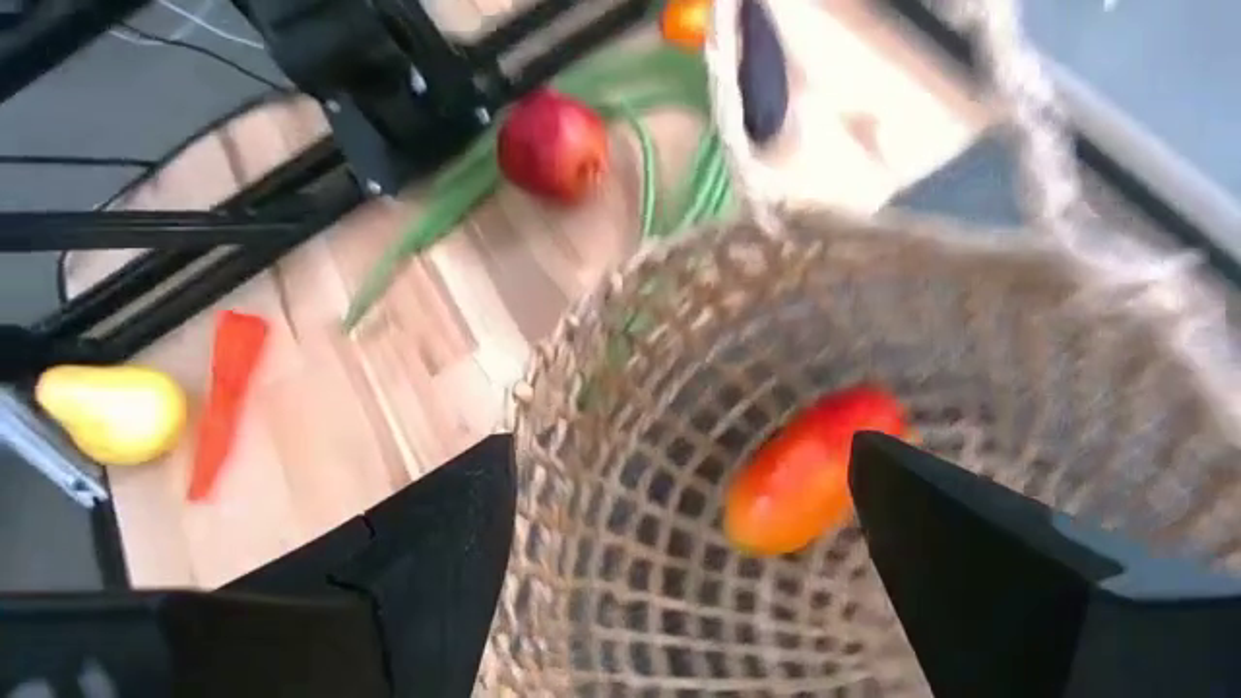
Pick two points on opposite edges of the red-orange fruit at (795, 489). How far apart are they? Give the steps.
True size ≈ 11.7 cm
Opposite edges: (734, 543), (896, 401)
Size in the image = sqrt((896 - 734)^2 + (543 - 401)^2) = 215 px
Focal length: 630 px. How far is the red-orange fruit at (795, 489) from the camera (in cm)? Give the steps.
Distance = focal length * true size / size in the image = 630 * 11.7 / 215 = 34.3 cm
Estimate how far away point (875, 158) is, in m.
0.455
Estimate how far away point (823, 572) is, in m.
0.356
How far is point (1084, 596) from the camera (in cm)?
5.8
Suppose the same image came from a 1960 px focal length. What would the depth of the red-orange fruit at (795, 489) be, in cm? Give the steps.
Distance = focal length * true size / size in the image = 1960 * 11.7 / 215 = 106.7 cm
